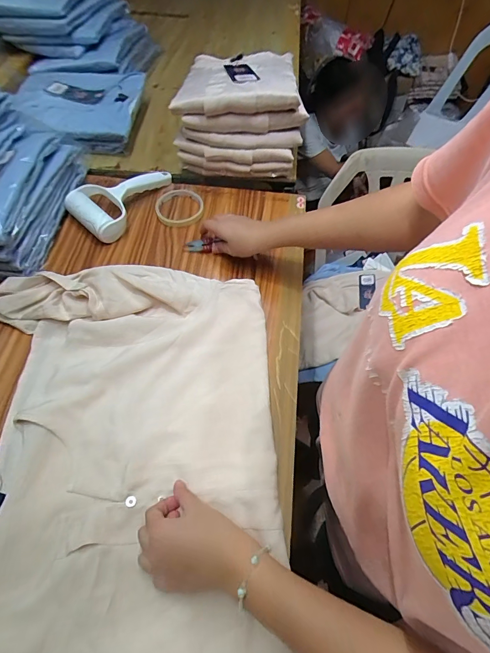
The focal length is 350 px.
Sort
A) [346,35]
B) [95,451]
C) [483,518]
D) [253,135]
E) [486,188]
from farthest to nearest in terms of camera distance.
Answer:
[346,35]
[253,135]
[95,451]
[486,188]
[483,518]

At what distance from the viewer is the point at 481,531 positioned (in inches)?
5.60

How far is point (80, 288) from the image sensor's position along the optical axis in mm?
503

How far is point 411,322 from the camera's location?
0.20 m

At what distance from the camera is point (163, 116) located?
2.564 feet

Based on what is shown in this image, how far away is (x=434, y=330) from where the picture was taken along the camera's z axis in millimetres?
189

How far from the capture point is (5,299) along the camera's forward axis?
1.624 feet

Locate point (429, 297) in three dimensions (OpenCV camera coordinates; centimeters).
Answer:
(10.3, -1.6, 19.6)

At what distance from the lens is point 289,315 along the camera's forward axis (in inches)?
21.31

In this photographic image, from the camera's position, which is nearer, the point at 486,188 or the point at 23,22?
the point at 486,188

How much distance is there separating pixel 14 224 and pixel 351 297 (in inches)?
33.98

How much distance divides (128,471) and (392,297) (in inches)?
14.04

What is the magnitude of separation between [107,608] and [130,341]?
1.000 ft

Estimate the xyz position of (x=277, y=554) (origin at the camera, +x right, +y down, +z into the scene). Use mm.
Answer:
(34, 240, 371)

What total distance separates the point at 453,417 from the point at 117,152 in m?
0.75

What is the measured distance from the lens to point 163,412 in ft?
1.48

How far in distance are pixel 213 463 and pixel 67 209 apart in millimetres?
502

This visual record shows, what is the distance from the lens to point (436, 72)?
180.0 centimetres

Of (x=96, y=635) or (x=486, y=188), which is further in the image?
(x=96, y=635)

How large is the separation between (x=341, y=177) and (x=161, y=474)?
2.786ft

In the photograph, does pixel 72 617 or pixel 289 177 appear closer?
pixel 72 617

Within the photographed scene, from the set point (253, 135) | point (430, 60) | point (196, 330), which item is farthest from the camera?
point (430, 60)

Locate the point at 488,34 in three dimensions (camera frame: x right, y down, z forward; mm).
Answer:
(995, -1193, 1436)
